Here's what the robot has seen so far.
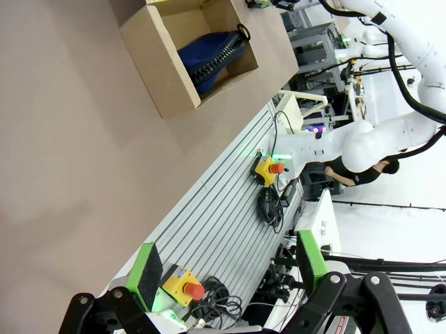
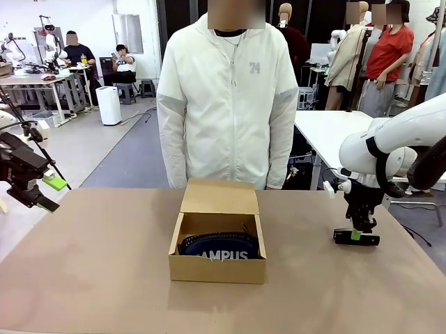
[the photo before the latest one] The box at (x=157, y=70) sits 0.37m from the camera.
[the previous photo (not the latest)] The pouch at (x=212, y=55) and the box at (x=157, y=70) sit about 0.10m from each other.
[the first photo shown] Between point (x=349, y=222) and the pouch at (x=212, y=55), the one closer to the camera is the pouch at (x=212, y=55).
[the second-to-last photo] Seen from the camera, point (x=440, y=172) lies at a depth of 2.27m.
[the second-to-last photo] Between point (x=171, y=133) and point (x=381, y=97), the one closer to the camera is point (x=171, y=133).
